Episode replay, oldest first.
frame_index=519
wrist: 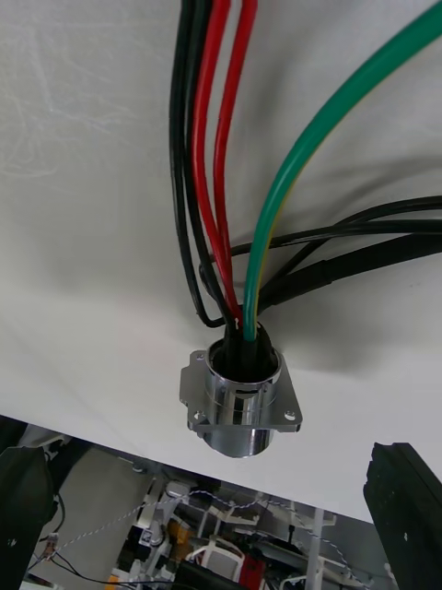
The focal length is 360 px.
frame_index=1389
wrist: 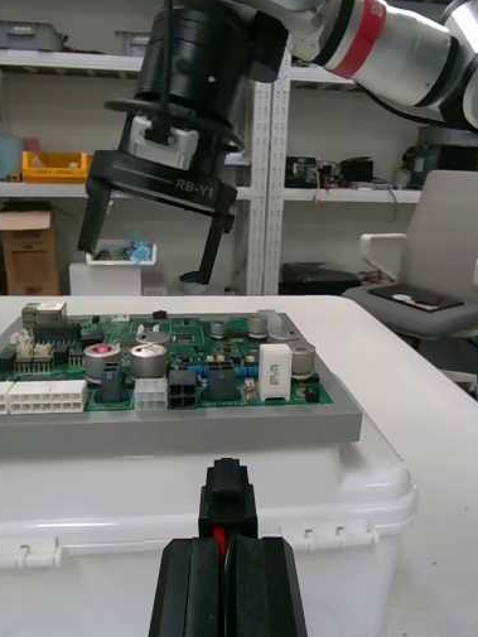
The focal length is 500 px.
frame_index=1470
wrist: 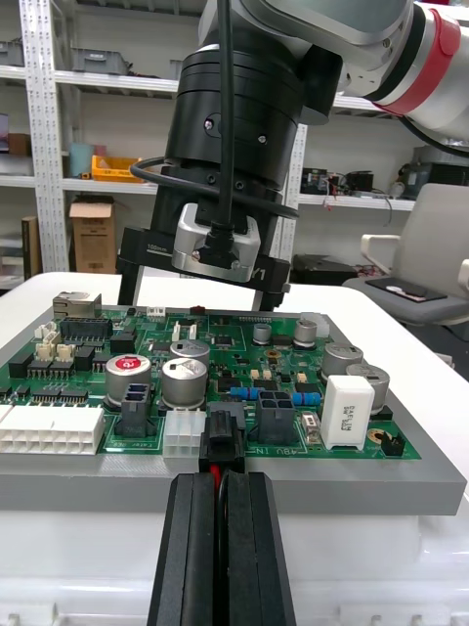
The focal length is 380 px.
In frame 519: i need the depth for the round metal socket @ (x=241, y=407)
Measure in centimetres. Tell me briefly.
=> Looks like 8.8 cm.
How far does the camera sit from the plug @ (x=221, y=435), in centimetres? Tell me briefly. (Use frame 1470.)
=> Approximately 11.6 cm.
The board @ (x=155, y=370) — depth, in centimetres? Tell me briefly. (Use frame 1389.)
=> I'd estimate 24.6 cm.
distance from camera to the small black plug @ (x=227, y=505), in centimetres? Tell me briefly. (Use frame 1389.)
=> I'd say 11.7 cm.
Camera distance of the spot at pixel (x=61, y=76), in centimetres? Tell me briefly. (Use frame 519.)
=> About 7.0 cm from the camera.
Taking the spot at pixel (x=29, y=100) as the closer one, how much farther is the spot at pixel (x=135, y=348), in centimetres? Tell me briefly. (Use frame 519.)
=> The spot at pixel (x=135, y=348) is farther by 6.3 cm.
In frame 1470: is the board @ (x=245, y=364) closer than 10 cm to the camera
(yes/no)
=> No
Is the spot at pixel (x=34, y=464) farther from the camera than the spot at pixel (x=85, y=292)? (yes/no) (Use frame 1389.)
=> No
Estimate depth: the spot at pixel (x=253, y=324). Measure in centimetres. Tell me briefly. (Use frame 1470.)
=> It's 26.3 cm away.
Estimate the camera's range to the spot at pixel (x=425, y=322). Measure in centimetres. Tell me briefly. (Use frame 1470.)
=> 172.6 cm.
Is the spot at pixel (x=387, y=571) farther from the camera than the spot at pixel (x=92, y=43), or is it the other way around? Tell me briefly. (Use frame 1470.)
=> The more distant is the spot at pixel (x=92, y=43).
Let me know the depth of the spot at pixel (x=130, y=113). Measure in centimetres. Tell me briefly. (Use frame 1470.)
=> Somewhere near 254.1 cm.
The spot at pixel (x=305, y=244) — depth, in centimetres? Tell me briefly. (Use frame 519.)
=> Somewhere near 8.1 cm.
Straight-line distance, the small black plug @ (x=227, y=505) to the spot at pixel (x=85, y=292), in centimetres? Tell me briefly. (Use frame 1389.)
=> Looks like 266.3 cm.
